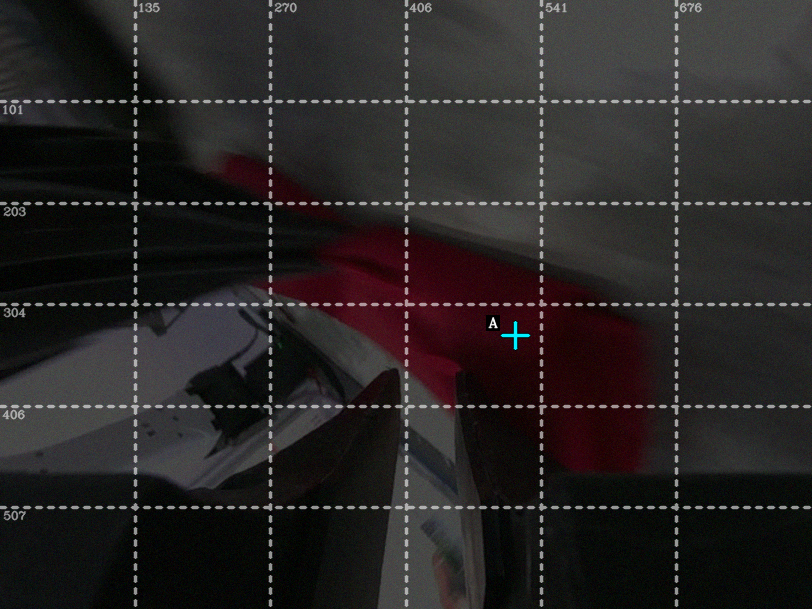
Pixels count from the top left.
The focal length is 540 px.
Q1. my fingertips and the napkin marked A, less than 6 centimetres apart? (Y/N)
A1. Y.

